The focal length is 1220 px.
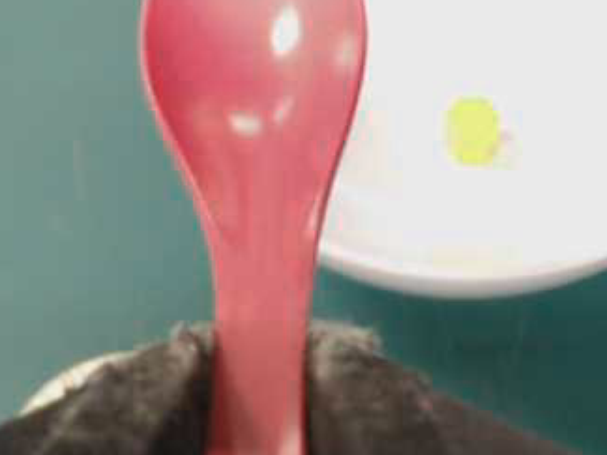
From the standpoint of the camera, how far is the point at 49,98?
388 mm

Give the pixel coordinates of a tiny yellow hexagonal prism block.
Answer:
(471,130)

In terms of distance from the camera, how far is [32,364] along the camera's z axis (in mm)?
339

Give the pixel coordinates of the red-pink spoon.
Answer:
(255, 29)

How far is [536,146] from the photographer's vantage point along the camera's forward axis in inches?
13.67

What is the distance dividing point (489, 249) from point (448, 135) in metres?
0.04

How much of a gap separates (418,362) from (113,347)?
3.36 inches

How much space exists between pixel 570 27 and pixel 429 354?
0.342 ft

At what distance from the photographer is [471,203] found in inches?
13.39

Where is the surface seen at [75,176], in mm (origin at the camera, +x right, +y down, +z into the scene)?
(-69, -15, 371)

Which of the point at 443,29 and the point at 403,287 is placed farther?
the point at 443,29

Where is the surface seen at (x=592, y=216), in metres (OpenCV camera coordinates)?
(0.075, -0.003, 0.320)

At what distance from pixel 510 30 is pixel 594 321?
0.297 feet

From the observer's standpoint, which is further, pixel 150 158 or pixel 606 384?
pixel 150 158

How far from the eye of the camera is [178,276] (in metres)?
0.35

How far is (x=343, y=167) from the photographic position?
34.5 centimetres

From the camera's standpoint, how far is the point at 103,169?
0.37 m

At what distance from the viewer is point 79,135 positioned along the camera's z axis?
37.9 cm

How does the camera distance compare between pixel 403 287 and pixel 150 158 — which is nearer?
pixel 403 287
